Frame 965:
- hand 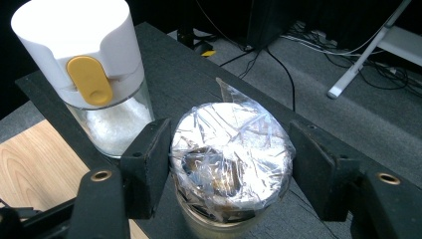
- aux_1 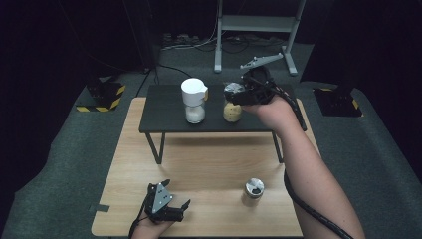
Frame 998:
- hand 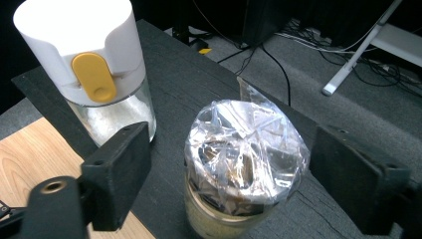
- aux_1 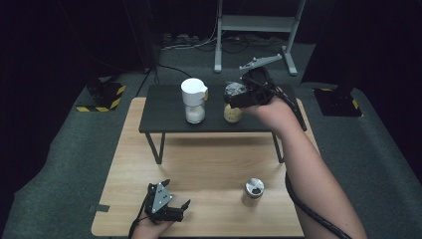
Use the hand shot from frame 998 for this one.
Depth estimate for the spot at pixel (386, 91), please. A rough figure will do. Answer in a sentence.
It's roughly 1.5m from the lens.
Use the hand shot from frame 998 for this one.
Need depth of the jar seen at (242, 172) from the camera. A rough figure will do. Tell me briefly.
Depth: 0.1m.
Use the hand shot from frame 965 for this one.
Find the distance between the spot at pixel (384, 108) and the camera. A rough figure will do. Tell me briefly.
Maybe 1.4m.
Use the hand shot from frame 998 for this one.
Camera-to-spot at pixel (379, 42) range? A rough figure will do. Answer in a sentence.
I'd say 1.4m.
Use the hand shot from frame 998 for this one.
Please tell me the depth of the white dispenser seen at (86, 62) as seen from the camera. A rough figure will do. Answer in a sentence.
The depth is 0.1m.
